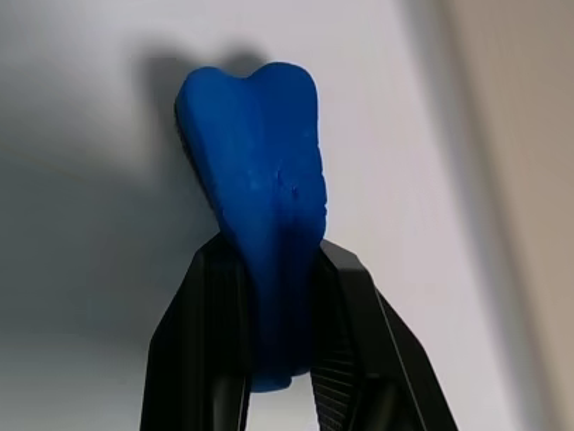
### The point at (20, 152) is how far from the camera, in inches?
The distance from the camera to the point at (20, 152) is 6.1 in.

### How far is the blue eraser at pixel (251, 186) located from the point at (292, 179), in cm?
The distance separating the blue eraser at pixel (251, 186) and the point at (292, 179) is roughly 1.0 cm.

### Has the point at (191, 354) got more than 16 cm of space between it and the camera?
No

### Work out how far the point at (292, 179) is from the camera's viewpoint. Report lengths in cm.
Looking through the camera, the point at (292, 179) is about 12.4 cm away.

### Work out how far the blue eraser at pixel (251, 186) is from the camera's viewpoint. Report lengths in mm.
From the viewpoint of this photo, the blue eraser at pixel (251, 186) is 119 mm away.

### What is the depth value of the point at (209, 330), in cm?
In camera coordinates, the point at (209, 330) has a depth of 9.0 cm.

